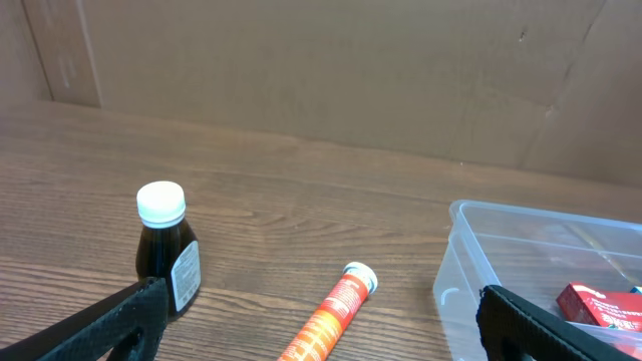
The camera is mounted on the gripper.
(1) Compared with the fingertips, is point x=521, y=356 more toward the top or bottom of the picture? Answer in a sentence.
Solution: Point x=521, y=356 is nearer the bottom of the picture than the fingertips.
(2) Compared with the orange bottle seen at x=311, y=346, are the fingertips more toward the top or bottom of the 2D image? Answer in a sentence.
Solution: The fingertips are closer to the top edge than the orange bottle seen at x=311, y=346.
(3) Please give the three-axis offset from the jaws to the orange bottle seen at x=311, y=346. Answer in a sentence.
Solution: The hand-frame displacement from the fingertips to the orange bottle seen at x=311, y=346 is 0.3 inches left, 5.1 inches down and 3.2 inches forward.
